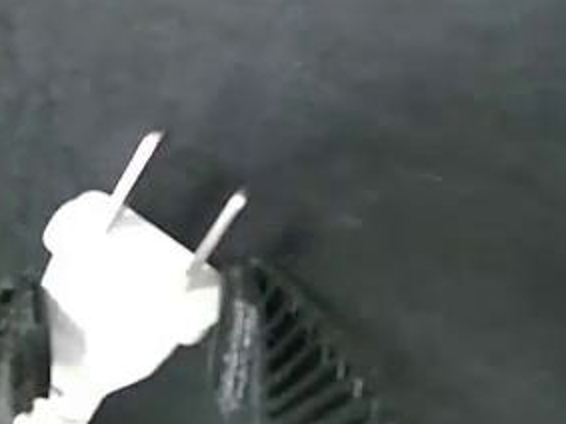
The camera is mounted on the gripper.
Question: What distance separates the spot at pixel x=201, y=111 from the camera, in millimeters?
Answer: I'd say 129 millimeters.

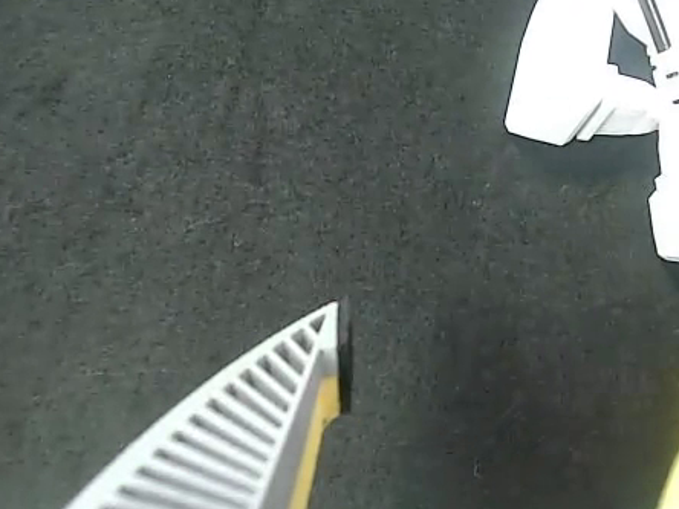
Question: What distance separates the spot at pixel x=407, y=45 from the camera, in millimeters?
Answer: I'd say 220 millimeters.

